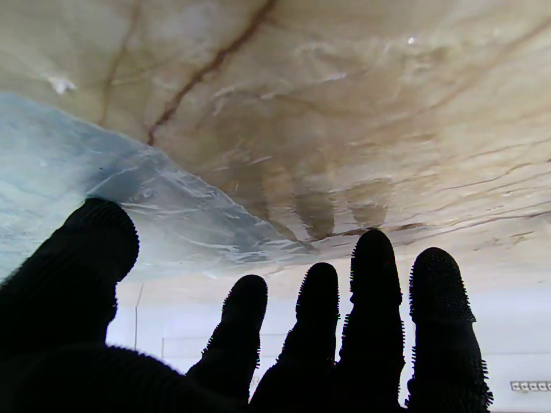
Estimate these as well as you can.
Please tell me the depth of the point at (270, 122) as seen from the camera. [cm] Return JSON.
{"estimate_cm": 6.7}
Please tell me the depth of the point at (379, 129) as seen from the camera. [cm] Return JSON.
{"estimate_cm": 6.9}
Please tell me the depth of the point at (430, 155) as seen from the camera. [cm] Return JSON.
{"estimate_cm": 7.8}
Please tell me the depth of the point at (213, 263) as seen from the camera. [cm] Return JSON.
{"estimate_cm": 19.1}
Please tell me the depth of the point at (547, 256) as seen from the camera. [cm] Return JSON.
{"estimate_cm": 18.0}
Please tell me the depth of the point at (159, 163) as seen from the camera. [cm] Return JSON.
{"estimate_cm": 8.1}
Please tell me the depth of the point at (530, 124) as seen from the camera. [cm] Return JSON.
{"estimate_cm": 6.6}
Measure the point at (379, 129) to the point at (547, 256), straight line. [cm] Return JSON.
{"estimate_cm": 18.5}
